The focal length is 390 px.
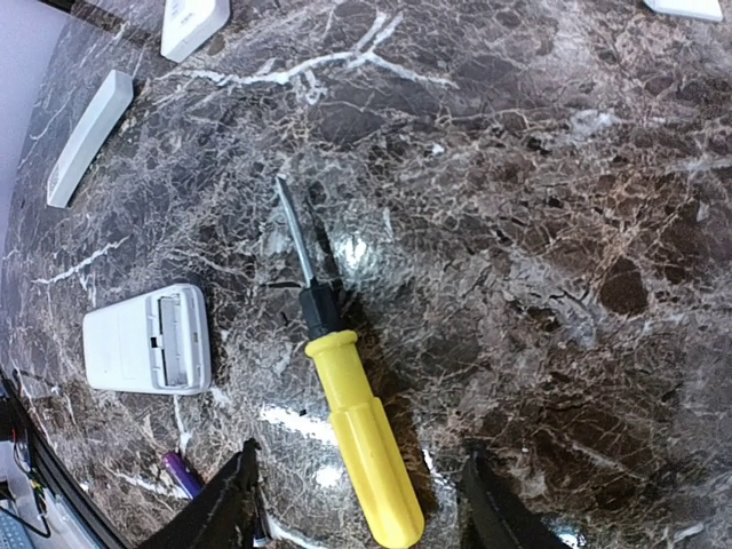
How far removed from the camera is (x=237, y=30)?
0.651 feet

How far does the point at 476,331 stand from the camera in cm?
12.2

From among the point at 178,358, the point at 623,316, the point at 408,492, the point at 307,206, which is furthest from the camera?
the point at 178,358

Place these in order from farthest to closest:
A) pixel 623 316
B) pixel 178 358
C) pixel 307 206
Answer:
pixel 178 358
pixel 307 206
pixel 623 316

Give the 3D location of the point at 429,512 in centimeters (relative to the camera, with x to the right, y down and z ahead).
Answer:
(2.7, 8.6, 12.3)

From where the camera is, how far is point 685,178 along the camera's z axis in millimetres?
90

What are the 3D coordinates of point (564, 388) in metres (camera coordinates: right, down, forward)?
(0.065, 0.035, 0.106)

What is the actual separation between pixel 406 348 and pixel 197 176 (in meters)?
0.15

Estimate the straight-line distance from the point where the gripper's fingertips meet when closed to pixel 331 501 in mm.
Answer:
65

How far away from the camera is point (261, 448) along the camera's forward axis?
0.16m

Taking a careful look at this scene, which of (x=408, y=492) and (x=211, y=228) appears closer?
(x=408, y=492)

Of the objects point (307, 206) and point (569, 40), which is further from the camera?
point (307, 206)

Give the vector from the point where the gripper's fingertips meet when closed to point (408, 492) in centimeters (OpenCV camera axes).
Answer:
(1.8, 2.2, 2.5)

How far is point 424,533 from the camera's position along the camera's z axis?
0.12m

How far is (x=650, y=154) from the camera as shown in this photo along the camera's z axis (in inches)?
3.79

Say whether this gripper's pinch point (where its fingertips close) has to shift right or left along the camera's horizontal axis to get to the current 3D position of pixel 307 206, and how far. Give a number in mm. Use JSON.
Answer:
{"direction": "left", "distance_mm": 20}

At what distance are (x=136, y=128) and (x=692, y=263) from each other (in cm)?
32.4

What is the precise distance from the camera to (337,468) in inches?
5.61

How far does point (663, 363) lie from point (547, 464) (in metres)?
0.05

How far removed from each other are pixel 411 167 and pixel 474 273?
1.77 inches

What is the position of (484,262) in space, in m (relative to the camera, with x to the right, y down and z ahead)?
(0.042, -0.004, 0.122)

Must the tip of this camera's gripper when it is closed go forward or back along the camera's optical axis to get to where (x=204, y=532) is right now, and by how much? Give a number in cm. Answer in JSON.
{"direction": "back", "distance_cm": 3.0}

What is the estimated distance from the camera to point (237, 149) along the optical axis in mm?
184

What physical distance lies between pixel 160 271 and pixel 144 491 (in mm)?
152

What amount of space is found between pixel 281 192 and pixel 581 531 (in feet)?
0.57

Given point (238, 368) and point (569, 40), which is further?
point (238, 368)

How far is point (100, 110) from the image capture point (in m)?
0.25
